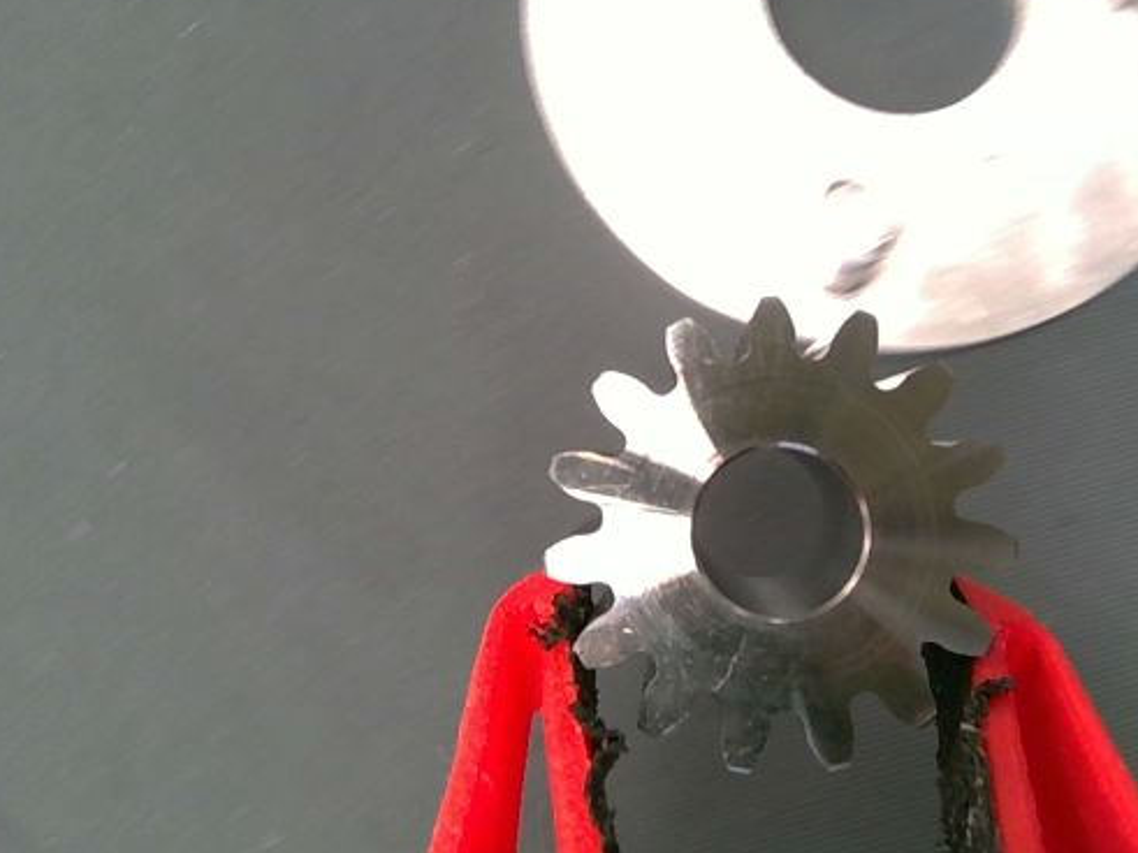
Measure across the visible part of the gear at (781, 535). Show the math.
Actual size ≈ 3.7 cm
Edge pixels: (587, 663), (928, 439)
Size in the image = √((928 − 587)² + (663 − 439)²) = 408 px
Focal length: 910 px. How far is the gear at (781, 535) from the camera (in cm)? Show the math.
Distance = focal length × actual size ÷ size in the image = 910 × 3.7 ÷ 408 = 8.3 cm
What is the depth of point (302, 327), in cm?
16.6
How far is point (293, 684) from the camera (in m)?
0.160
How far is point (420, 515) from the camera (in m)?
0.162
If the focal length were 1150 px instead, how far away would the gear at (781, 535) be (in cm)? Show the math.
Distance = focal length × actual size ÷ size in the image = 1150 × 3.7 ÷ 408 = 10.4 cm
